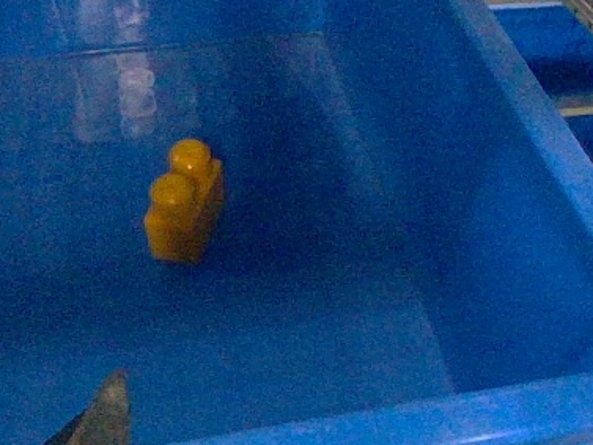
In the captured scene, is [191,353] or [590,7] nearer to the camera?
[191,353]

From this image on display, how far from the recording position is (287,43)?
595 millimetres

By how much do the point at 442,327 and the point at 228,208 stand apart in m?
0.18

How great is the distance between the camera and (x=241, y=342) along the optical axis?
38.7 cm

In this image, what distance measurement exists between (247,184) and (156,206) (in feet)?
0.31

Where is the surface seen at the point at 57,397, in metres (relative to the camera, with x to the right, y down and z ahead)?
(-0.136, 0.100, 0.362)

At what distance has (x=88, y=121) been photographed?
524mm

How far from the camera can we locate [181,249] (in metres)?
0.41

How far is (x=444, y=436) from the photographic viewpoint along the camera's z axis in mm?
168

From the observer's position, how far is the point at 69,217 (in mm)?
457

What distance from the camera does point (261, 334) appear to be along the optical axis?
39.0 centimetres

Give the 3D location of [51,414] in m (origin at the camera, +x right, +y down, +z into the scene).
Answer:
(-0.137, 0.107, 0.354)

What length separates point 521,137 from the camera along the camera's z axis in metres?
0.26

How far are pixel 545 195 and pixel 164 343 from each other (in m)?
0.24

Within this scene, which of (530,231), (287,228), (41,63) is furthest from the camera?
(41,63)

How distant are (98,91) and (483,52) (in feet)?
1.17

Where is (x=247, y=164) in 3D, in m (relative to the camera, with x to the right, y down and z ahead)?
(-0.037, -0.043, 0.491)

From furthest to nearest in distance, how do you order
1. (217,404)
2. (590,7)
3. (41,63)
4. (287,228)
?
(590,7) → (41,63) → (287,228) → (217,404)

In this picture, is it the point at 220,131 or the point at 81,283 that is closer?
the point at 81,283

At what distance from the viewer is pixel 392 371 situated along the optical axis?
14.66 inches

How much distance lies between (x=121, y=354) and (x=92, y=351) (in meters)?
0.02

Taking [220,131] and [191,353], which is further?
[220,131]

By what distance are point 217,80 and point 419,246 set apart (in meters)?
0.25
